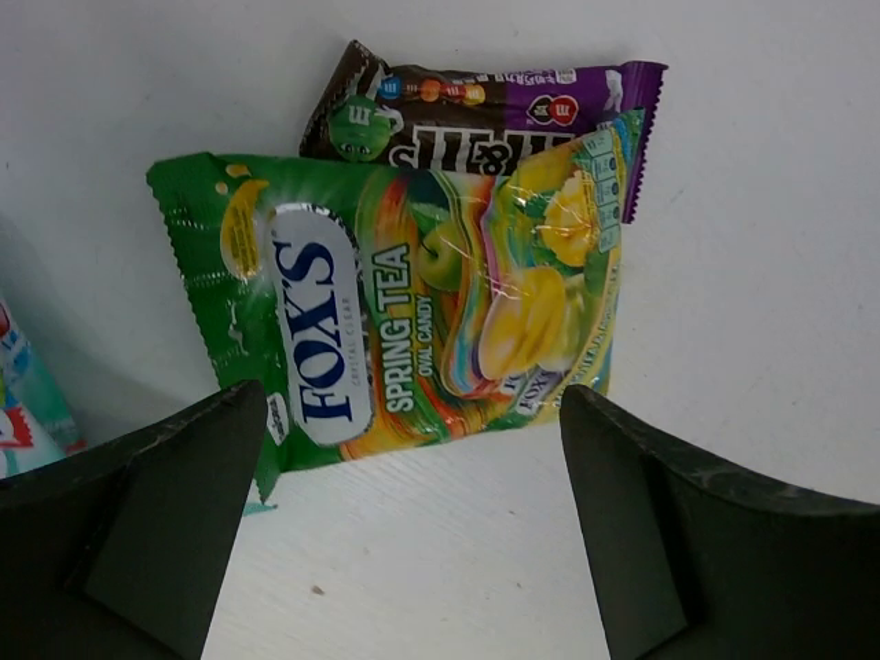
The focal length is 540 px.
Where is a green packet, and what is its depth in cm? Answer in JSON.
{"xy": [407, 308], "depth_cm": 18.4}
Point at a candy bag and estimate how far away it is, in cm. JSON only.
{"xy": [407, 116], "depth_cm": 18.7}
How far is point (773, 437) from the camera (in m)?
0.300
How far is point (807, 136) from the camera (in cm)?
24.9
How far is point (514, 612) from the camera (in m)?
0.292
